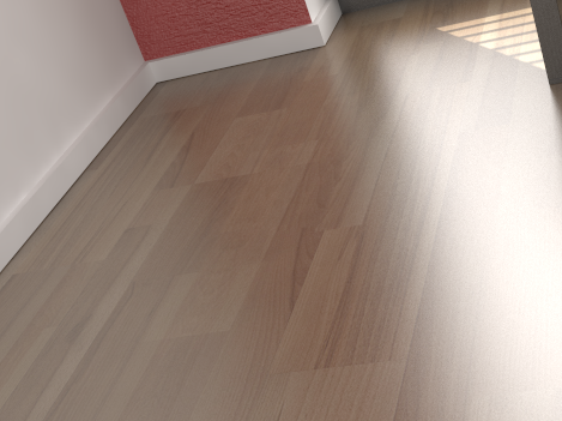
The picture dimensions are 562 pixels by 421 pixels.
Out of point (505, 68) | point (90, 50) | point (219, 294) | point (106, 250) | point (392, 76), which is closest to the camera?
point (219, 294)

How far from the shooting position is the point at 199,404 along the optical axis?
5.13 feet

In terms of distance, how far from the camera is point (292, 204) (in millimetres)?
2027

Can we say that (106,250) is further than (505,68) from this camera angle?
No

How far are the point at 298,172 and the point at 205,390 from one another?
672 mm

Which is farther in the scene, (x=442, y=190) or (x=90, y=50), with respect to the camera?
(x=90, y=50)

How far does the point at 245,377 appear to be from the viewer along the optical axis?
1.58 meters

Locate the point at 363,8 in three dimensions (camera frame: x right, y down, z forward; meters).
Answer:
(0.23, -0.56, 2.93)

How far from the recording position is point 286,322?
168 centimetres

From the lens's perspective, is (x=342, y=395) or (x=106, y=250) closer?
(x=342, y=395)

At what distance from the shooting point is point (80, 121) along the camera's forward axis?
260 centimetres

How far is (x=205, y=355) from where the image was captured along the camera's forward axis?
167cm

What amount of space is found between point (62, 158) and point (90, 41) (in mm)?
380

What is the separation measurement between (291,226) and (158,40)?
1129 millimetres

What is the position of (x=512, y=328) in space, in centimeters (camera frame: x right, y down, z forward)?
(32, 16, 147)

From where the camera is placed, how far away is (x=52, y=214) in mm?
2377

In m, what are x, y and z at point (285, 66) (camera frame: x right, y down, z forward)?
(0.01, -0.37, 2.73)

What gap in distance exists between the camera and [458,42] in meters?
2.48

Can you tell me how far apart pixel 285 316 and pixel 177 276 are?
0.31 meters

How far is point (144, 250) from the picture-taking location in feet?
6.78

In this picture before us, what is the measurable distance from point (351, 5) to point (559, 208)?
1379mm

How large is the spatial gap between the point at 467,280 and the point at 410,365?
0.20 meters

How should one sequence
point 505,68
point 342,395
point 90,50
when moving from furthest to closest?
point 90,50, point 505,68, point 342,395
